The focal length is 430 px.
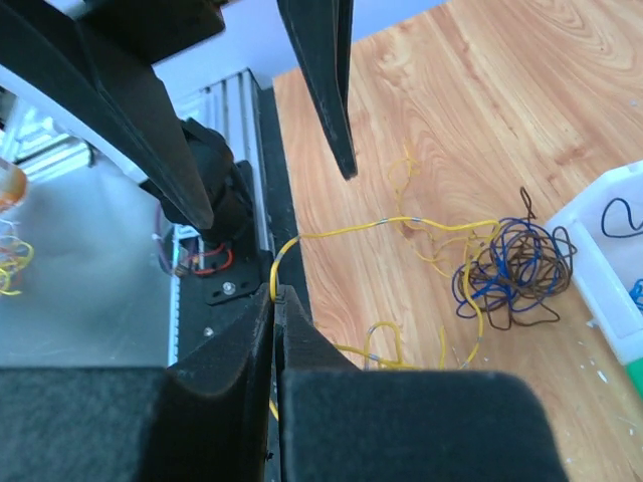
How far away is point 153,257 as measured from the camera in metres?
0.55

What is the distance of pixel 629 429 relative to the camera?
0.31 metres

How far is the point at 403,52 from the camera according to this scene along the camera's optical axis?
0.59 meters

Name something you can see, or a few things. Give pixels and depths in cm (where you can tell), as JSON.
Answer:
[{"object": "wooden table", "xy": [526, 80], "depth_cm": 49.3}, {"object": "white bin", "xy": [607, 301], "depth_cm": 31.8}, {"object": "single yellow cable", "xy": [346, 230]}]

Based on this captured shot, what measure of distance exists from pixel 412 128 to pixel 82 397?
0.52 metres

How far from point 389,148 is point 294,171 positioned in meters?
0.12

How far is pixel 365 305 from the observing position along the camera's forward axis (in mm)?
419

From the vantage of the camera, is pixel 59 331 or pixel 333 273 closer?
pixel 333 273

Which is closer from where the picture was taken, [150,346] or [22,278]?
[150,346]

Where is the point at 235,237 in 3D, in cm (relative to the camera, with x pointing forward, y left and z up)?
(50.0, 10.1, 0.4)

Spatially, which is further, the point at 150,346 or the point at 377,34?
the point at 377,34

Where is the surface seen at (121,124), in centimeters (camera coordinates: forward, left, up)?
(14.4, 6.9, 4.0)

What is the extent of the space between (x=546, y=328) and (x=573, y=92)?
0.26m

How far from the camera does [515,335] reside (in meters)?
0.36

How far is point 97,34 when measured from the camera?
0.480ft

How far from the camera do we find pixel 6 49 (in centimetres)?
11.9

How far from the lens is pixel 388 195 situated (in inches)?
18.74

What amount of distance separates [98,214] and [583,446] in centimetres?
64.2
